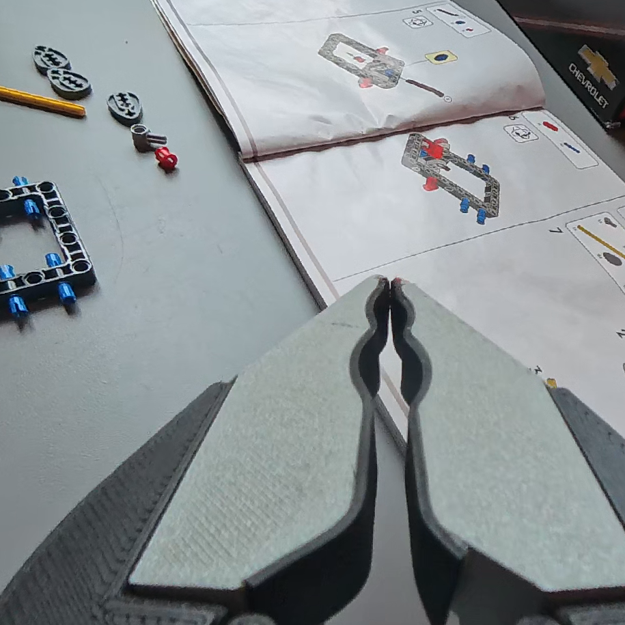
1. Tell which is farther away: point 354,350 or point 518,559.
Point 354,350.
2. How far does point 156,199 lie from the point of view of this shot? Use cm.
26.3 centimetres.
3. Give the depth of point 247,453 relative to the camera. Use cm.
8.4 centimetres.
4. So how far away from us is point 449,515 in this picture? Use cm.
7.0 centimetres.
